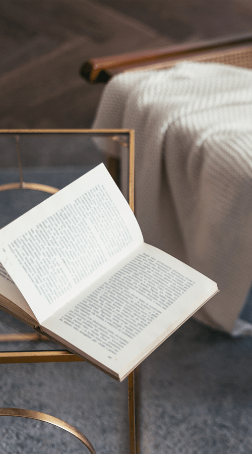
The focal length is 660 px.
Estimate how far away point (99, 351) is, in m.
0.788
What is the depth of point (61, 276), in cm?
85.9
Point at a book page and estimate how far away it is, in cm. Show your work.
Location: (132, 309)
Endpoints: (68, 344), (198, 273)
Span in the image = √((198 − 68)² + (344 − 273)²) = 148 px
Real span ≈ 19.0 cm
Depth = focal length × real span / span in the image = 660 × 19.0 / 148 = 84.7 cm
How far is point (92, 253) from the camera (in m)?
0.894
